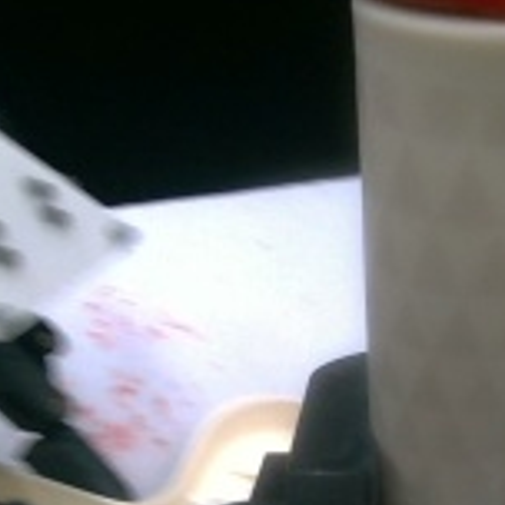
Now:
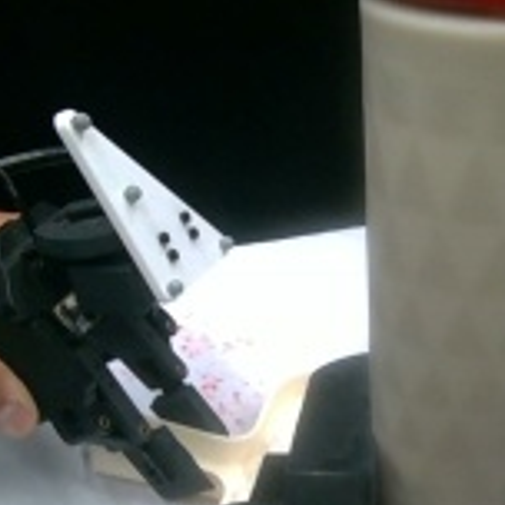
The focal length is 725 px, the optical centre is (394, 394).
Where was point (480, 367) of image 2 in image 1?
moved
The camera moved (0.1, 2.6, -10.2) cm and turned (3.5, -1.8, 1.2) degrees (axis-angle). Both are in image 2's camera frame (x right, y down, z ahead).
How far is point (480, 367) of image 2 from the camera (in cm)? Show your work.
Same point in image 1: it moved, so can't triangulate
Estimated depth ≈ 7.3 cm
